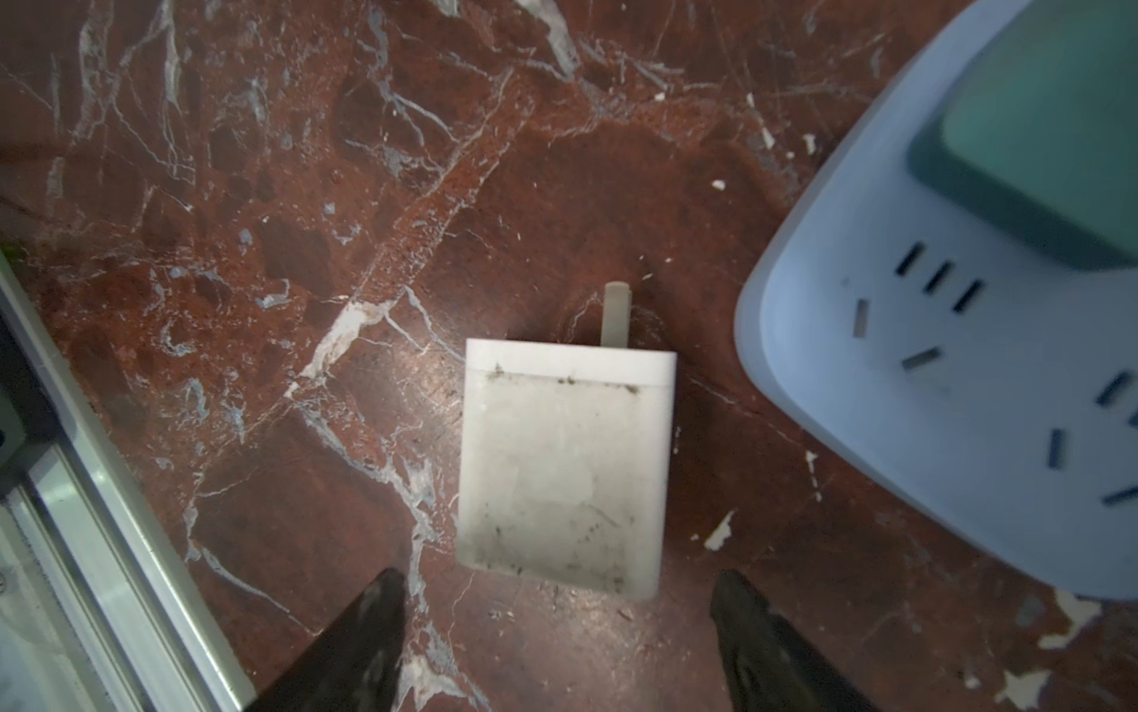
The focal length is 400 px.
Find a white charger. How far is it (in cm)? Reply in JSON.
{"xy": [561, 468], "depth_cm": 9.8}
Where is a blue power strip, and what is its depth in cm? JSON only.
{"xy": [924, 382], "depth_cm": 8.3}
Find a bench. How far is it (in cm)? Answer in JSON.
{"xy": [246, 186], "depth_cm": 15.2}
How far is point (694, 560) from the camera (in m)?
0.123
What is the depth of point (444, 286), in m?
0.137
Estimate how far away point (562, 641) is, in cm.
13.2
